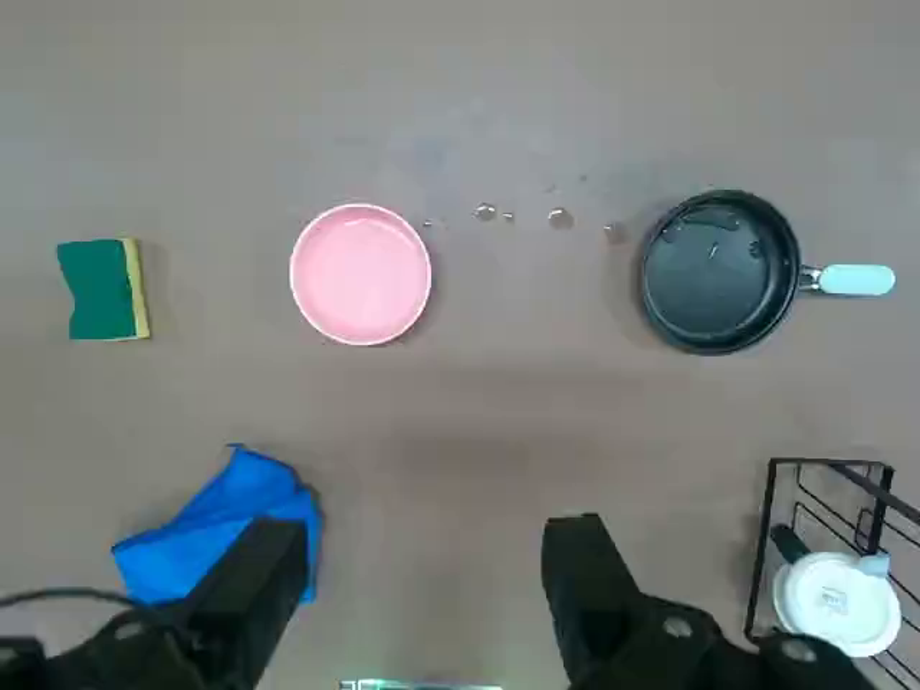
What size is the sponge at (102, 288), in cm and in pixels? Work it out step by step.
Actual size ≈ 10.1 cm
Edge pixels: (96, 240), (109, 339)
Size in pixels = sqrt((109 - 96)^2 + (339 - 240)^2) = 100 px
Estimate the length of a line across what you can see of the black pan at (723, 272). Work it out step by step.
Actual size ≈ 14.2 cm
Edge pixels: (730, 191), (780, 321)
Size in pixels = sqrt((780 - 730)^2 + (321 - 191)^2) = 139 px
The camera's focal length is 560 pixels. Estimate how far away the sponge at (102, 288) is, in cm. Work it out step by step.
Distance from the camera = focal length * actual size / size in pixels = 560 * 10.1 / 100 = 56.6 cm
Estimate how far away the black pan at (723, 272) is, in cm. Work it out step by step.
Distance from the camera = focal length * actual size / size in pixels = 560 * 14.2 / 139 = 57.2 cm
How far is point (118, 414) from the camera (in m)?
0.610
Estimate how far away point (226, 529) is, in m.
0.592
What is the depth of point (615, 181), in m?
0.564
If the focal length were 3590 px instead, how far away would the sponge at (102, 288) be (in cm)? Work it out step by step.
Distance from the camera = focal length * actual size / size in pixels = 3590 * 10.1 / 100 = 362.6 cm
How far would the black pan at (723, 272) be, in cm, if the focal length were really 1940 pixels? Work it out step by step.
Distance from the camera = focal length * actual size / size in pixels = 1940 * 14.2 / 139 = 198.2 cm
